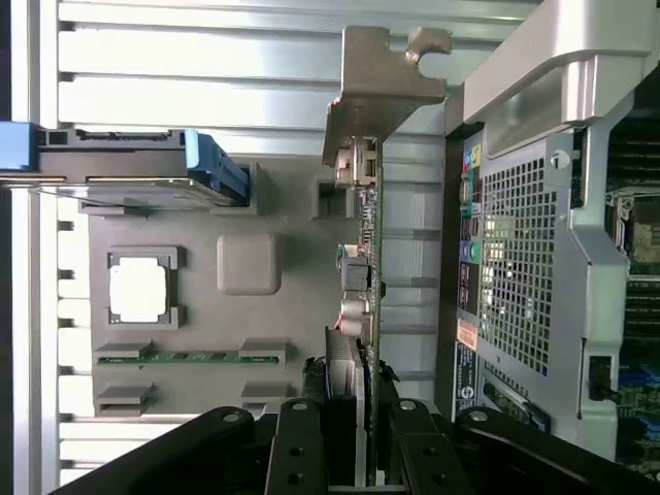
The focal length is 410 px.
Depth estimate for the spot at 457,308, please. Measure in centimeters. Return JSON. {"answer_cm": 32.4}
Give me the depth of the spot at 252,287. Measure in centimeters. Return JSON. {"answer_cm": 18.9}
Determine the distance from the spot at 112,74 to the spot at 603,288. Measure in centimeters. Return JSON. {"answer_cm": 37.0}
Camera distance of the spot at 112,74? Measure in centimeters. Return JSON. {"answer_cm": 32.8}
depth check: the spot at 291,451 vs the spot at 603,288, which is farther
Return JSON. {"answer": "spot at 603,288"}
